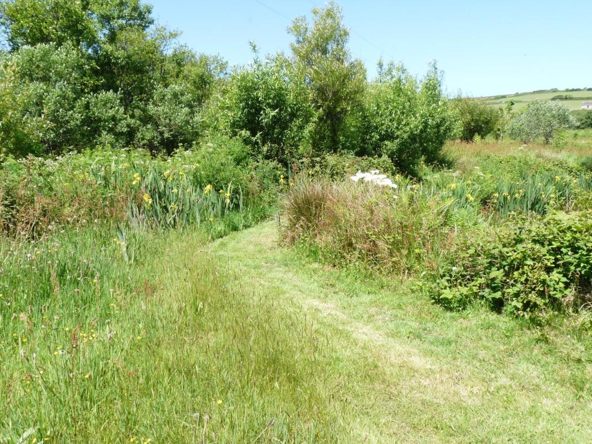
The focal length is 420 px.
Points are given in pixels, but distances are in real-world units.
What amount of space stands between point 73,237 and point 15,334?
6.23 ft

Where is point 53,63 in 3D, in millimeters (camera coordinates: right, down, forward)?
(-10374, -6806, 18721)

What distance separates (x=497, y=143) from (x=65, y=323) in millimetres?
22186

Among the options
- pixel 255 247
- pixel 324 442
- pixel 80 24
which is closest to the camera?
pixel 324 442

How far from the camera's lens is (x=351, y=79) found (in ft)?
43.1

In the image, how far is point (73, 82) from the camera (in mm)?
18964

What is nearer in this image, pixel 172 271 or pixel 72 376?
pixel 72 376

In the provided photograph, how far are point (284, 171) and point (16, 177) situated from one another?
4.76 m

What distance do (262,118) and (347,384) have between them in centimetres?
790

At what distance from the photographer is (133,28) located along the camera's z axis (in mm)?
22367

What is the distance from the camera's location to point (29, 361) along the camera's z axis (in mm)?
2528

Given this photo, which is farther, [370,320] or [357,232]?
[357,232]

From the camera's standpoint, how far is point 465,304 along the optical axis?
4.09 meters

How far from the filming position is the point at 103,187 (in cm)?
634

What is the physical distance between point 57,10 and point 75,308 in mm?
23457

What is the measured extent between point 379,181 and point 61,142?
17412 mm

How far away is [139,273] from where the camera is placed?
4.07 meters

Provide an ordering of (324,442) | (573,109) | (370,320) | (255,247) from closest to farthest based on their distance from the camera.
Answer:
(324,442), (370,320), (255,247), (573,109)

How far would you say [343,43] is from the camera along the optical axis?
45.6 ft

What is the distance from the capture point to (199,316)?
134 inches

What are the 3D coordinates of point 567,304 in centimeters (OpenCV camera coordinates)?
(232, 71, 353)

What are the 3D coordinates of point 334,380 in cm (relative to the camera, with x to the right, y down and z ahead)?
(26, 108, 285)
